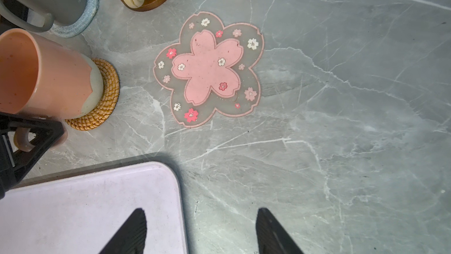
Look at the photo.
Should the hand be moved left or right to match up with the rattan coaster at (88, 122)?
left

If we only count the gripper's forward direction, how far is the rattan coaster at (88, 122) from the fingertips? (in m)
0.187

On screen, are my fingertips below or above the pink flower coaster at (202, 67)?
below

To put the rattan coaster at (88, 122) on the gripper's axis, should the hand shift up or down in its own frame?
down

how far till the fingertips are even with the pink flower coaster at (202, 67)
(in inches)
7.9

